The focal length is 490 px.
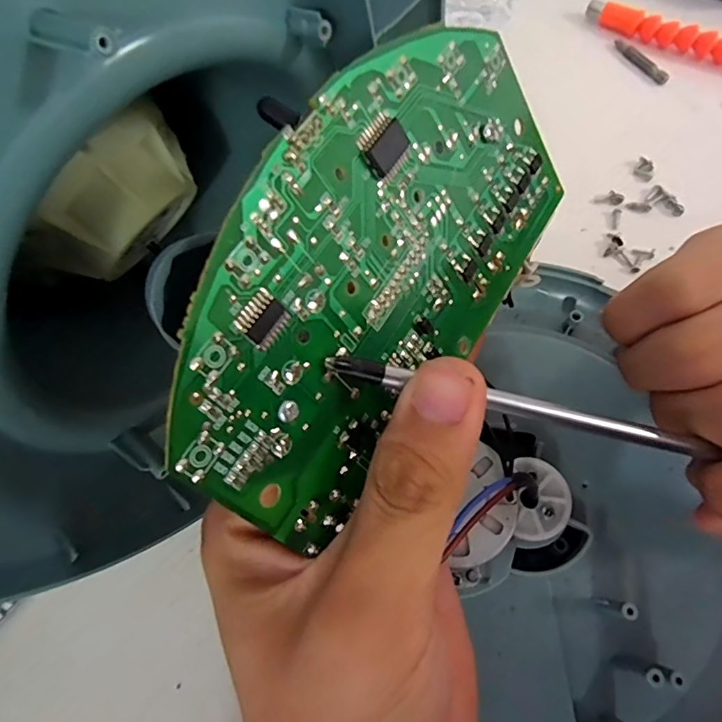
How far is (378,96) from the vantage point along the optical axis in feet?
0.379

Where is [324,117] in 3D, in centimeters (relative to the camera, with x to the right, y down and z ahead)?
(-0.8, -5.3, 10.7)

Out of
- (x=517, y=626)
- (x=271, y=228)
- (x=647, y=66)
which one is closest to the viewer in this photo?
(x=271, y=228)

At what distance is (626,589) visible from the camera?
203 mm

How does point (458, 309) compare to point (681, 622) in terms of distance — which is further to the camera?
point (681, 622)

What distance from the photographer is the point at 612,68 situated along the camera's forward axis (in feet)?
1.145

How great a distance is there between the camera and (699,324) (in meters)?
0.128

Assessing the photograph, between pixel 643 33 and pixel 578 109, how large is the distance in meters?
0.078

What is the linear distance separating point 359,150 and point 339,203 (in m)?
0.014

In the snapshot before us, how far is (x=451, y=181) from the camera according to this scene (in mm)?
136

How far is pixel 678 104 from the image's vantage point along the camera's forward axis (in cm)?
33.4

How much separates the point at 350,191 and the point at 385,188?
0.011 metres

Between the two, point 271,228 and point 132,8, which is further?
point 132,8

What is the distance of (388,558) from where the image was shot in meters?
0.104

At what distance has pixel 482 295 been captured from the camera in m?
0.150

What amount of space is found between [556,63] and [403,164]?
12.33 inches

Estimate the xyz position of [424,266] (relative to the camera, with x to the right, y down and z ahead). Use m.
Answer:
(0.017, -0.026, 0.133)

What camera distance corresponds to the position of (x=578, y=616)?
19.9cm

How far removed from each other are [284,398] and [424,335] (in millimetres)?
47

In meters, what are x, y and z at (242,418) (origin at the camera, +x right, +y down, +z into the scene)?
(-0.025, 0.012, 0.103)

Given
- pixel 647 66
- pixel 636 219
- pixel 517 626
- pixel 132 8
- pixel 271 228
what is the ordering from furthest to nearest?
pixel 647 66 > pixel 636 219 > pixel 517 626 > pixel 132 8 > pixel 271 228

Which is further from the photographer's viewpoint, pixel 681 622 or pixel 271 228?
pixel 681 622

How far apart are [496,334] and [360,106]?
16.0 cm
